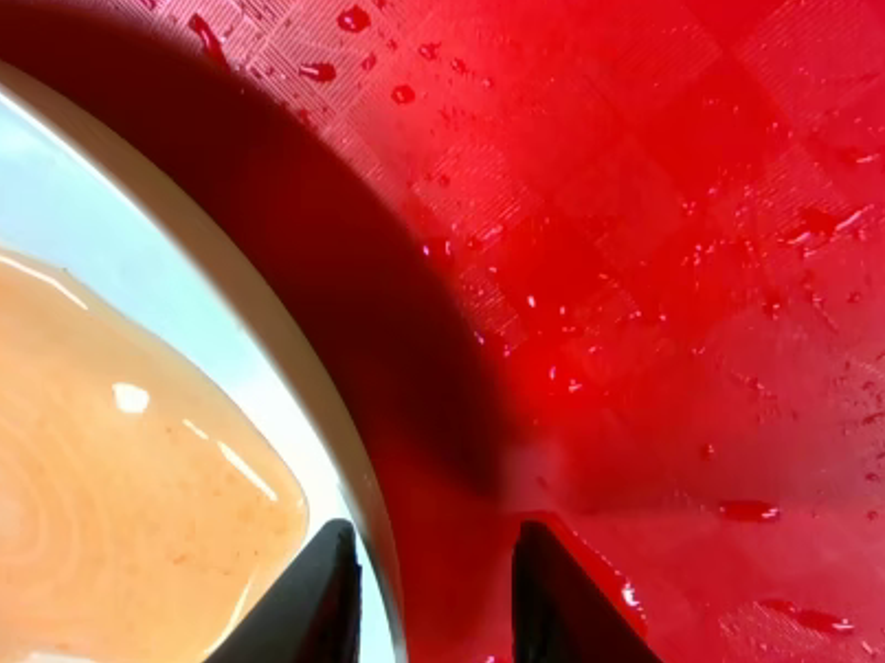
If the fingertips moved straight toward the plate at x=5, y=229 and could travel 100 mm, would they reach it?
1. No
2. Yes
2

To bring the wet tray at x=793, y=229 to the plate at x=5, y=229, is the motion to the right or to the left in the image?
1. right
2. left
2

